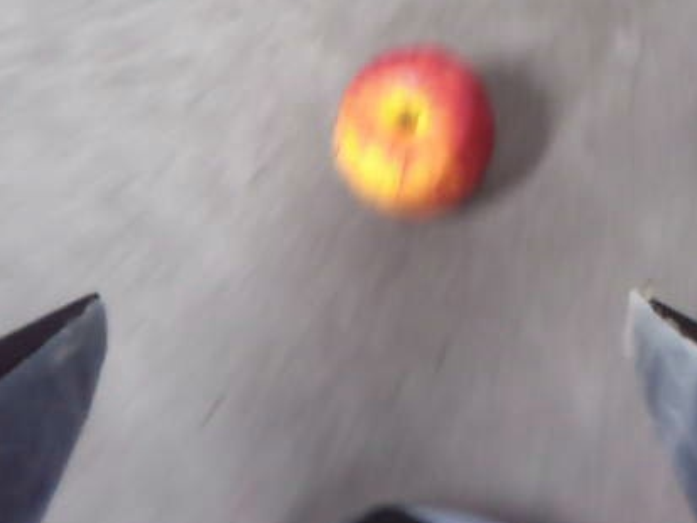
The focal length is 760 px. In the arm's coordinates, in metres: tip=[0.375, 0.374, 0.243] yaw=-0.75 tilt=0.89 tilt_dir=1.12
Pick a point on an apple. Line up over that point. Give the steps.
Apple: pixel (416, 132)
Spot straight below the gripper: (543, 453)
Error right in the picture ≈ -0.035 m
Error up in the picture ≈ 0.122 m
Picture right, in the arm's axes = (cos(yaw), sin(yaw)) = (cos(-0.75), sin(-0.75)) = (0.732, -0.682)
Picture up, in the arm's axes = (-sin(yaw), cos(yaw)) = (0.682, 0.732)
Move = error right × picture right + error up × picture up = -0.035 × (0.732, -0.682) + 0.122 × (0.682, 0.732) = (0.058, 0.113) m
Target = tip + move = (0.375, 0.374) + (0.058, 0.113) = (0.433, 0.487) m
Distance to move = √(0.058² + 0.113²) = 0.127 m
Lined up before moving (within 0.02 m)? 0.127 ≥ 0.02, so no
